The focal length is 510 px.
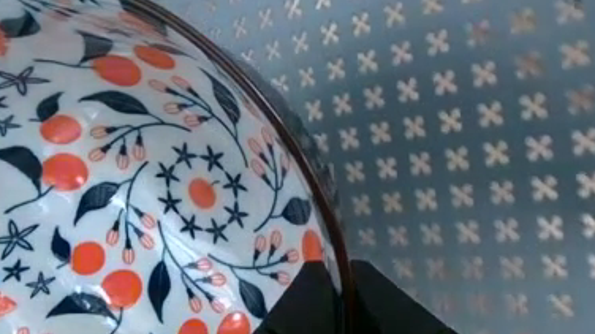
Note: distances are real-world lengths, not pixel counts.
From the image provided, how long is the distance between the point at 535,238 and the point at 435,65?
56 millimetres

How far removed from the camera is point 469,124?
149mm

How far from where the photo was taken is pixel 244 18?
0.613ft

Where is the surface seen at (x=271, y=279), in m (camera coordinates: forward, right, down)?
(0.133, -0.007, 0.029)

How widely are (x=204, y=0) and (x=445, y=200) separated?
0.12 metres

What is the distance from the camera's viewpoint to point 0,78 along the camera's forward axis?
0.426ft

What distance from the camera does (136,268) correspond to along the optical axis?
0.15 metres

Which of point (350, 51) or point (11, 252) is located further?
point (350, 51)

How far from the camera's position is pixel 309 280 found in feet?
0.30

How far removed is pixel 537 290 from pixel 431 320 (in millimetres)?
87

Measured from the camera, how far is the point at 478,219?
152mm

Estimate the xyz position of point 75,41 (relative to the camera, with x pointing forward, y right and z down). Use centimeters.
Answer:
(12.4, -5.3, -3.0)

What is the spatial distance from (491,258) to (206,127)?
91 mm

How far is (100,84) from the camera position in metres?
0.13

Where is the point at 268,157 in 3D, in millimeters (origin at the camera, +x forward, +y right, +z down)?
(126, -7, -2)

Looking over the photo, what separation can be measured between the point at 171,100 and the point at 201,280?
0.05 metres

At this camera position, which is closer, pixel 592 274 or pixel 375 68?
pixel 592 274

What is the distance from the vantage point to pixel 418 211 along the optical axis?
162mm

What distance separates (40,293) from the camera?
145 millimetres
